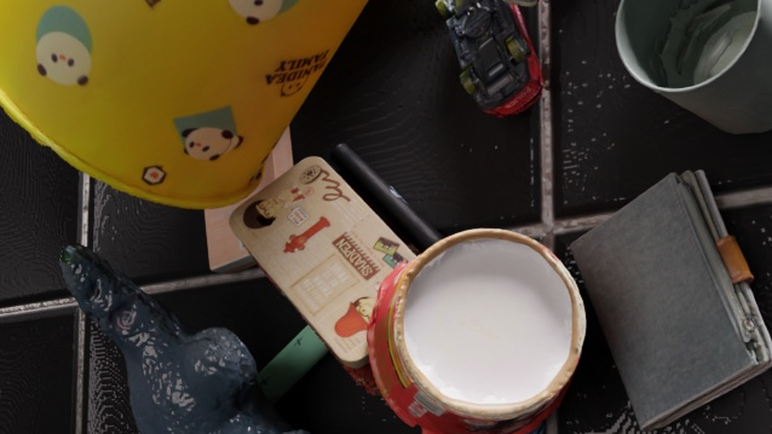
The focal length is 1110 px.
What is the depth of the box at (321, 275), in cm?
78.9
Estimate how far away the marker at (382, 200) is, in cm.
81.4
